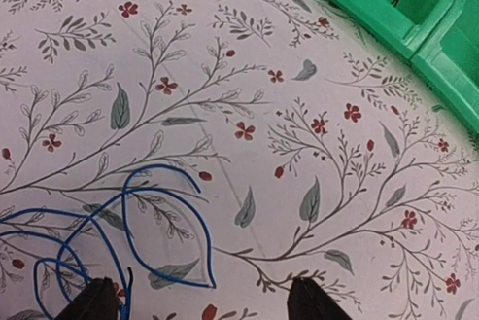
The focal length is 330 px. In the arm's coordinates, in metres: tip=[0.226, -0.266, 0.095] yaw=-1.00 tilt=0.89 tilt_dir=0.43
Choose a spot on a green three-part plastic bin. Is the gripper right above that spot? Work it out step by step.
Green three-part plastic bin: pixel (450, 25)
Spot straight below the gripper: (175, 284)
Gap right in the image ≈ 0.216 m
Gap up in the image ≈ 0.177 m
Image right, in the arm's axes = (cos(yaw), sin(yaw)) = (cos(-1.00), sin(-1.00)) = (0.540, -0.841)
Image up, in the arm's axes = (-sin(yaw), cos(yaw)) = (0.841, 0.540)
Move = gap right × image right + gap up × image up = 0.216 × (0.540, -0.841) + 0.177 × (0.841, 0.540) = (0.265, -0.086) m
Goal = tip + move = (0.226, -0.266) + (0.265, -0.086) = (0.491, -0.352) m
Distance to move = √(0.265² + (-0.086)²) = 0.279 m
Lined up (within 0.02 m)? 0.279 ≥ 0.02, so no
